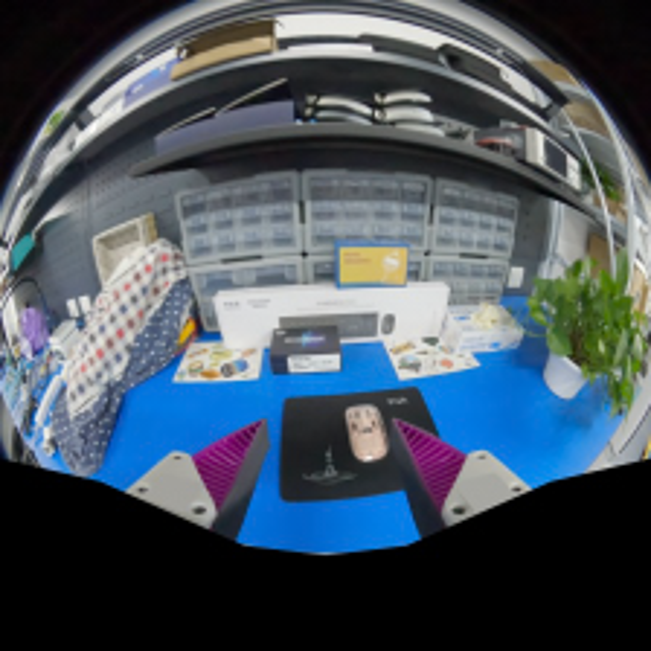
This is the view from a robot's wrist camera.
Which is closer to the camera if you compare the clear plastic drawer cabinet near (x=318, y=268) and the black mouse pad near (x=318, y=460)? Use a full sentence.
Comparing the clear plastic drawer cabinet near (x=318, y=268) and the black mouse pad near (x=318, y=460), the smaller distance from the camera belongs to the black mouse pad.

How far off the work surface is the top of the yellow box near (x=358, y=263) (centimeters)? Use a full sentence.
Measured up from the work surface, the highest point of the yellow box near (x=358, y=263) is at 23.3 cm.

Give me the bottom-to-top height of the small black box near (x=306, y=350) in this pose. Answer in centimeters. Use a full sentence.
The small black box near (x=306, y=350) rises 5.8 cm from the work surface.

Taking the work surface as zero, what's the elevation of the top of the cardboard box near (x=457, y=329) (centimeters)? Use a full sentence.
Measured up from the work surface, the highest point of the cardboard box near (x=457, y=329) is at 7.2 cm.

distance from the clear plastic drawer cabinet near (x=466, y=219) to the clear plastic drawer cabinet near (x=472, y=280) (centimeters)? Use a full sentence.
The segment joining the clear plastic drawer cabinet near (x=466, y=219) and the clear plastic drawer cabinet near (x=472, y=280) has a length of 17.4 cm.

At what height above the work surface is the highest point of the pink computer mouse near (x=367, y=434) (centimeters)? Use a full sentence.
The top of the pink computer mouse near (x=367, y=434) is 2.6 cm above the work surface.

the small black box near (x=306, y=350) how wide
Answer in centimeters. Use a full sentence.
The span of the small black box near (x=306, y=350) from edge to edge is 9.4 cm.

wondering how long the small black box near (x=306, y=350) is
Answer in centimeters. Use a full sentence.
Measured end to end, the small black box near (x=306, y=350) is approximately 13.5 cm.

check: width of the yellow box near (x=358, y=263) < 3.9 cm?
nope

